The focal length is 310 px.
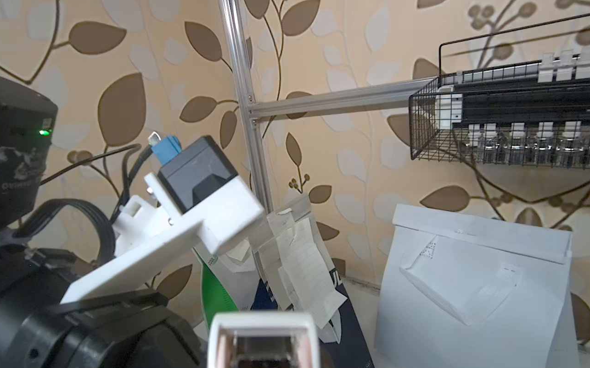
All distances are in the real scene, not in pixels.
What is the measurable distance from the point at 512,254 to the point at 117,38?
2.446ft

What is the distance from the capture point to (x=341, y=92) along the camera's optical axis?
67.1 cm

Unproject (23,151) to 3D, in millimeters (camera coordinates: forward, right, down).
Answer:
(137, -133, -15)

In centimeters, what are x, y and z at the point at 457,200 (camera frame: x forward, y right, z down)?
(62.1, 29.8, 3.2)

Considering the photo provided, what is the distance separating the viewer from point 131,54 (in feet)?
2.008

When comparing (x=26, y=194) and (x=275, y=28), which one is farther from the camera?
(x=275, y=28)

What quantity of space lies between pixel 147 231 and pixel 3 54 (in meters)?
0.546

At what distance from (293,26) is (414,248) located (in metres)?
0.511

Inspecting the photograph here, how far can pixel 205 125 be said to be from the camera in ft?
2.508

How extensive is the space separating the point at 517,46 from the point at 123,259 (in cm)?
59.7

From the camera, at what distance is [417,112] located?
0.461m

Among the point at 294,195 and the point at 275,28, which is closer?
the point at 275,28

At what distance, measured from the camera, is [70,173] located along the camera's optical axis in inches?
20.98

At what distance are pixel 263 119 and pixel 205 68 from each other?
19.4 cm

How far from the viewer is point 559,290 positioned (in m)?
0.394

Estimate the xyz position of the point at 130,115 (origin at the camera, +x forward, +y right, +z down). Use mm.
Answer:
(616, -347, -134)

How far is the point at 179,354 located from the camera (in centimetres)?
13.1

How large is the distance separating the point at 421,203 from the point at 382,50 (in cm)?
29.1

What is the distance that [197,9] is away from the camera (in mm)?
732

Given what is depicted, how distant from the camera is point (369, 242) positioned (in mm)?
751

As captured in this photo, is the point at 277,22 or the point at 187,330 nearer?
the point at 187,330

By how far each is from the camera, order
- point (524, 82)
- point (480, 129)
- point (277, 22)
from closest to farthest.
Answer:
point (524, 82) < point (480, 129) < point (277, 22)

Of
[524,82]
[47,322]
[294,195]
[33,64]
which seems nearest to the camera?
[47,322]
